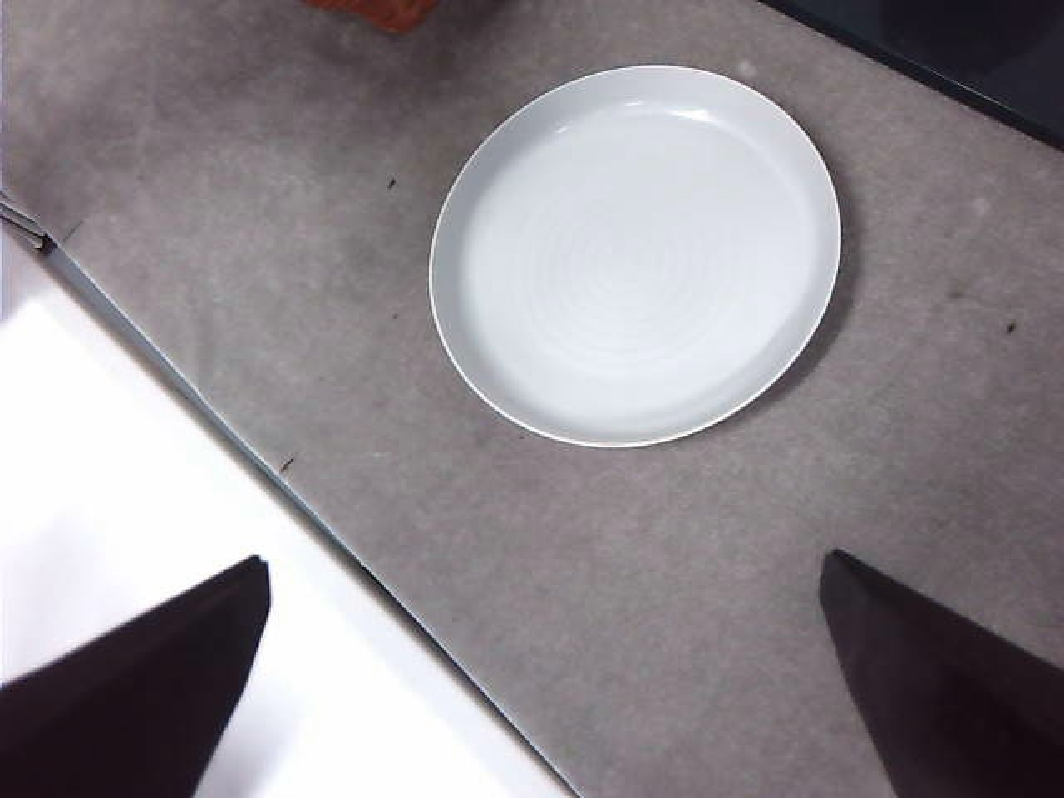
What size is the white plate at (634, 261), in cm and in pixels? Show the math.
Actual size ≈ 18.5 cm
Edges: (489, 401), (780, 110)
Apparent size = √((780 - 489)² + (401 - 110)²) = 412 px
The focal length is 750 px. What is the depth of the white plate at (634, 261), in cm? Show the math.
Depth = focal length × actual size / apparent size = 750 × 18.5 / 412 = 33.7 cm
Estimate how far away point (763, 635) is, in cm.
29.8
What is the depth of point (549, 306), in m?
0.36
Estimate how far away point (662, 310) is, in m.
0.34
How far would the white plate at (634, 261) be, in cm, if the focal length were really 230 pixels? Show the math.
Depth = focal length × actual size / apparent size = 230 × 18.5 / 412 = 10.3 cm
